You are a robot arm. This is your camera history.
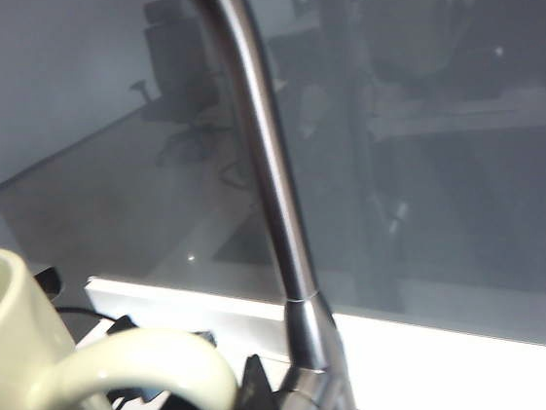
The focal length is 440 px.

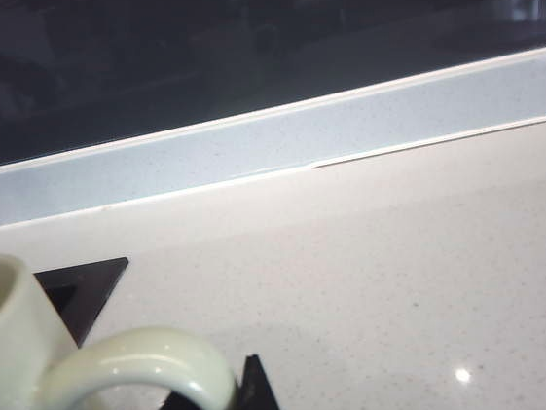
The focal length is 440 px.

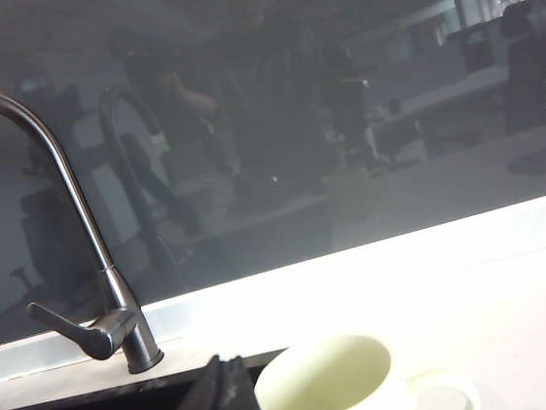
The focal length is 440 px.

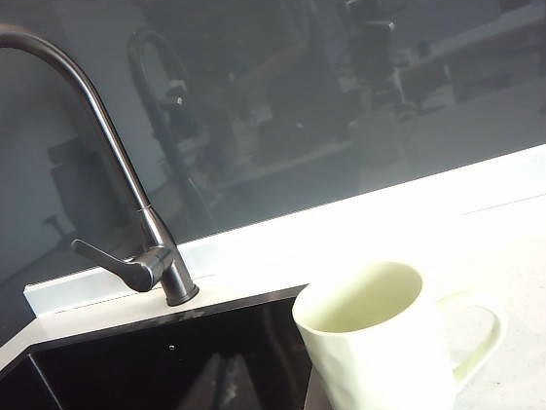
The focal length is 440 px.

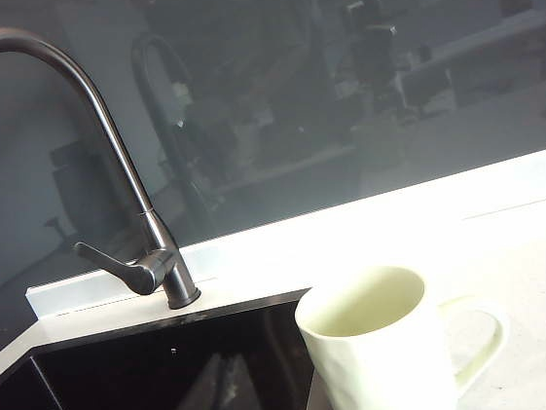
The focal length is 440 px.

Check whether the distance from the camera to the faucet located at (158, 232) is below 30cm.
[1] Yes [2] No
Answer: [2] No
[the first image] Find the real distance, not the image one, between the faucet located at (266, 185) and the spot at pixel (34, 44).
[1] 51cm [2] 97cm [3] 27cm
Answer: [3] 27cm
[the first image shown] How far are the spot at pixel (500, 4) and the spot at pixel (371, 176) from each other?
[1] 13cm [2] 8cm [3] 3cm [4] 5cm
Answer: [1] 13cm
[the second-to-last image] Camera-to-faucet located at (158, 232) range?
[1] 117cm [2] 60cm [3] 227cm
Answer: [2] 60cm
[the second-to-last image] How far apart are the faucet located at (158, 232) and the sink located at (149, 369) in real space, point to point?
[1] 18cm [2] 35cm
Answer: [1] 18cm
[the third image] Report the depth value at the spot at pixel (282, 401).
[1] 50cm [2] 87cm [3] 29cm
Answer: [3] 29cm
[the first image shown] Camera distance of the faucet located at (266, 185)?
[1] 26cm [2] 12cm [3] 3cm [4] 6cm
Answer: [1] 26cm
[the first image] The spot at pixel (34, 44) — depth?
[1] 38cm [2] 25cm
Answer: [1] 38cm
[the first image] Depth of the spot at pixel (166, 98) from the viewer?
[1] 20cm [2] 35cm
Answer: [2] 35cm
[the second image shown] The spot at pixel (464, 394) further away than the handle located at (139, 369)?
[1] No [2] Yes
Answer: [2] Yes
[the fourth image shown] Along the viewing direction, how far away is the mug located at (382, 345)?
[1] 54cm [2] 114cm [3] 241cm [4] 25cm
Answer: [4] 25cm
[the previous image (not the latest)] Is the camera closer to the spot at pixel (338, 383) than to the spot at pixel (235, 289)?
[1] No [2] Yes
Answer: [2] Yes
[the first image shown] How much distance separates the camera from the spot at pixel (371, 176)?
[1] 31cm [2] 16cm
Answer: [1] 31cm
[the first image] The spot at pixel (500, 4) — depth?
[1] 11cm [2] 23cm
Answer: [2] 23cm
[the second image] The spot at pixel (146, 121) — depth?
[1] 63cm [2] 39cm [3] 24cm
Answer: [2] 39cm
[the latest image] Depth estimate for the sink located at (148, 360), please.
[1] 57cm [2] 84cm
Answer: [1] 57cm
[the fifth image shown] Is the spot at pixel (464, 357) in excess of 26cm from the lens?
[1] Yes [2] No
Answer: [1] Yes
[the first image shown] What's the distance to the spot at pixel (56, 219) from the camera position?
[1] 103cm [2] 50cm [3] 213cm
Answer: [2] 50cm
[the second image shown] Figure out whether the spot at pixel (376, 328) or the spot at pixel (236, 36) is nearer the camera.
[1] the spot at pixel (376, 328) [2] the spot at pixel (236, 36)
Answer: [1] the spot at pixel (376, 328)
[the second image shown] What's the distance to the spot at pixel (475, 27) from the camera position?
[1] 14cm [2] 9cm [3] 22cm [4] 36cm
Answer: [4] 36cm
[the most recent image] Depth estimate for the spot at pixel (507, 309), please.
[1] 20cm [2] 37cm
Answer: [2] 37cm
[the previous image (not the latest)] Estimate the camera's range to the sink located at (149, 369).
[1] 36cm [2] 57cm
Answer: [2] 57cm
